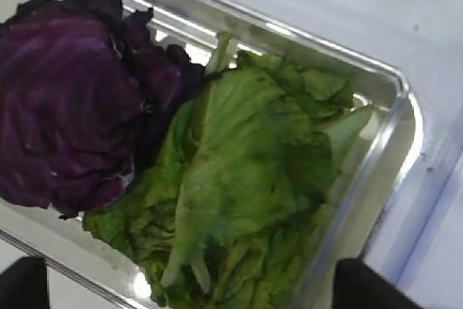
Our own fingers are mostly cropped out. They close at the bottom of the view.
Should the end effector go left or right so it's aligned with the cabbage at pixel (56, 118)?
Left, judging by the image.
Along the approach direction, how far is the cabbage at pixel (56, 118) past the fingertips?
Something like 11.8 cm.
